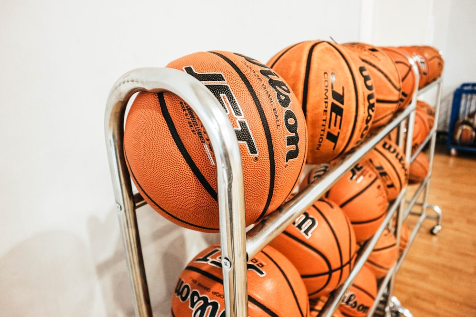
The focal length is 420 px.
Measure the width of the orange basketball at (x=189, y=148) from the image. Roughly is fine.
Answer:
Probably around 23 cm.
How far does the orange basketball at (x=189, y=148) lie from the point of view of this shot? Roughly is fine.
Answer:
I'd estimate 51 cm.
